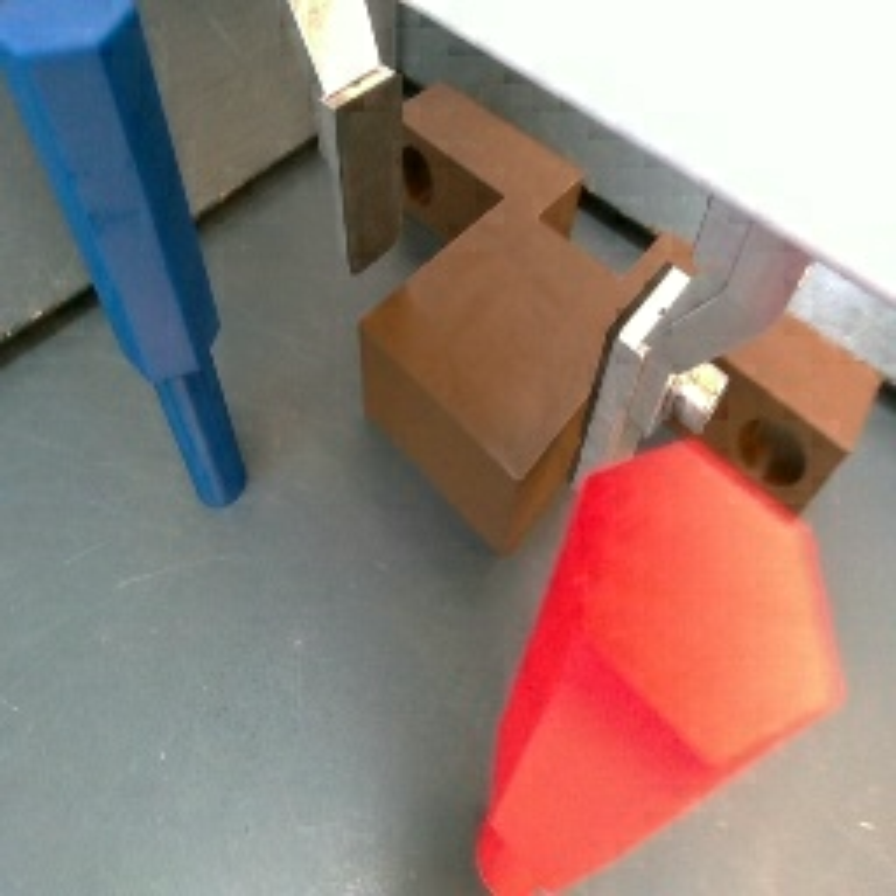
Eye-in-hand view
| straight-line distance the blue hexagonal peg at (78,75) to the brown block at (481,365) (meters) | 0.100 |
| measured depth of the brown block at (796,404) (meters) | 0.154 |
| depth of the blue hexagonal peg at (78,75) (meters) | 0.085 |
